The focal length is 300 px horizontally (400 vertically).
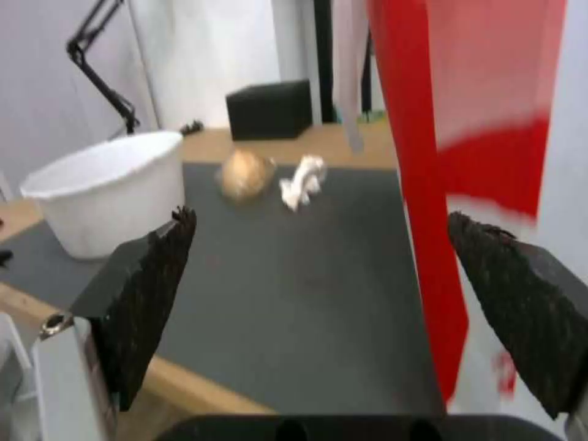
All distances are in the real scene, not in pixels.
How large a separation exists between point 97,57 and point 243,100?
0.62 metres

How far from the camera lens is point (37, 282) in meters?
0.43

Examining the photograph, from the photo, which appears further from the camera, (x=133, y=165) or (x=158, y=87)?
(x=158, y=87)

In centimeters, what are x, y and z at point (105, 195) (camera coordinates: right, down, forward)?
(-25.1, -2.4, 39.3)

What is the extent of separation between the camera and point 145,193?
423 millimetres

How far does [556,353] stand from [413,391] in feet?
0.57

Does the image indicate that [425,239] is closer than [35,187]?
Yes

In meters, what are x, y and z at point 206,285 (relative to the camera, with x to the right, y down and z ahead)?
(-0.111, 0.062, 0.373)

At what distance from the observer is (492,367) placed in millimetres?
152

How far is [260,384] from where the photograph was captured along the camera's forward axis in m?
0.26

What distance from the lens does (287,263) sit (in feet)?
1.26

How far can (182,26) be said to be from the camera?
0.94m

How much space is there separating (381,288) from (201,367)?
0.20m

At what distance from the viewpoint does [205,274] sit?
390 mm

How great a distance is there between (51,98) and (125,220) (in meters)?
0.93

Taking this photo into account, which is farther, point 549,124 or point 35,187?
point 35,187

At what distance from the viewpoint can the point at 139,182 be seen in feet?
1.35

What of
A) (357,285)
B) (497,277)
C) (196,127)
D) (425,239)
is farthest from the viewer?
(196,127)

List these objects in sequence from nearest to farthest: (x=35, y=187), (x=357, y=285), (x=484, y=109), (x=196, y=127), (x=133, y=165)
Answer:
(x=484, y=109) < (x=357, y=285) < (x=35, y=187) < (x=133, y=165) < (x=196, y=127)

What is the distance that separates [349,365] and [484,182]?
0.17 metres

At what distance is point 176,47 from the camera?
97.4 cm

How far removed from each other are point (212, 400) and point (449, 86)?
245 mm

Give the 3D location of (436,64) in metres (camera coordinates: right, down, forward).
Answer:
(0.069, -0.057, 0.144)
